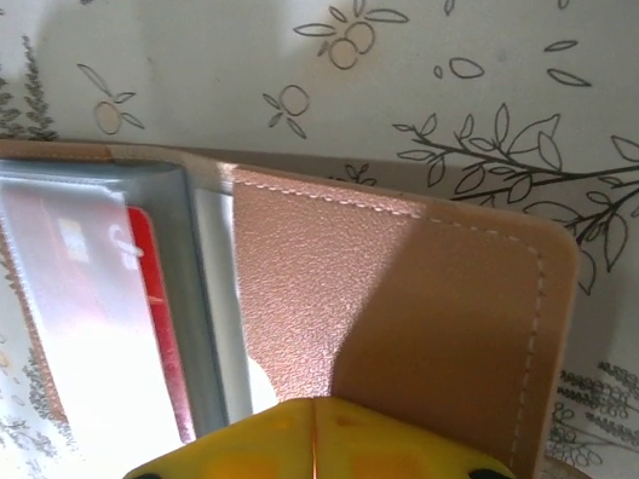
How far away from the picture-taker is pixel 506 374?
2.76 inches

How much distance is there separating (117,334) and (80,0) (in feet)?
0.257

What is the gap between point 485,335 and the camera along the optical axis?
0.069m

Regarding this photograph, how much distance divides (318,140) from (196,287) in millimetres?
46

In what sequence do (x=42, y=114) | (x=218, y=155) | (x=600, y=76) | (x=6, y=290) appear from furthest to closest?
(x=6, y=290)
(x=42, y=114)
(x=218, y=155)
(x=600, y=76)

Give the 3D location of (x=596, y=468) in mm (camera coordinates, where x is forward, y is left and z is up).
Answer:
(87, -51, -42)

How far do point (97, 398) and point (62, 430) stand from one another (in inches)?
2.95

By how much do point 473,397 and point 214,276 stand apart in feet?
0.200

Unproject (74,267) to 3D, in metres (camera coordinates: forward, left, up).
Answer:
(0.116, 0.061, -0.007)

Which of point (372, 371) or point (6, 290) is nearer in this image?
point (372, 371)

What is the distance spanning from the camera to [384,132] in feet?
0.267

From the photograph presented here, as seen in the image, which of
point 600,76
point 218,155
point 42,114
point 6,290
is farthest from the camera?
point 6,290

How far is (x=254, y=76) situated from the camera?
89mm

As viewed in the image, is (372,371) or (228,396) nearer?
(372,371)

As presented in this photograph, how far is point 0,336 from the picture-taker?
0.188m

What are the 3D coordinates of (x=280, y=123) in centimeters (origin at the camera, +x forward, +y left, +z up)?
(9.0, 0.8, 2.2)

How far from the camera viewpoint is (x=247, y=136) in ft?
0.312

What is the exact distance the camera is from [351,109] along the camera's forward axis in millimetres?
83

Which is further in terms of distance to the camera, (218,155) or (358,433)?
(218,155)

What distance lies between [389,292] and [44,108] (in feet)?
0.343

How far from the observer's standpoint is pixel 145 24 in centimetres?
9.6

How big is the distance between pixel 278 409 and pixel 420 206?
0.044 m

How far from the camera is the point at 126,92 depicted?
0.106 m
